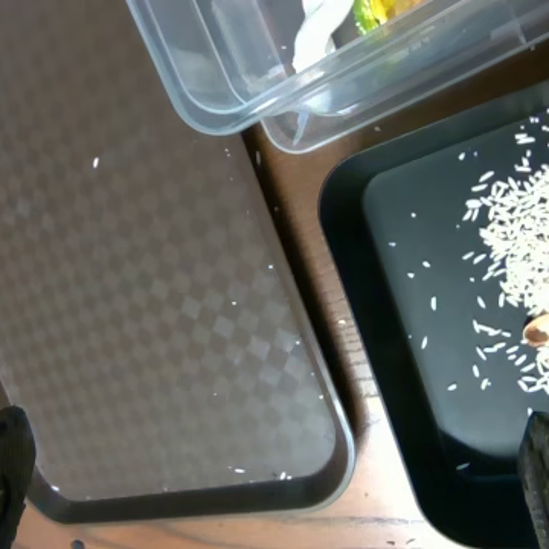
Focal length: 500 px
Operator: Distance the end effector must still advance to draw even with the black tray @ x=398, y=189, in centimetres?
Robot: 16.0 cm forward.
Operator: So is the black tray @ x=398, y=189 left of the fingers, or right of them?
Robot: Right, as far as I can tell.
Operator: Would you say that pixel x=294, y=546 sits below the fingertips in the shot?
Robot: Yes.
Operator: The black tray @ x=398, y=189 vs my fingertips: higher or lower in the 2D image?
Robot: In the 2D image, the black tray @ x=398, y=189 appears higher than the fingertips.
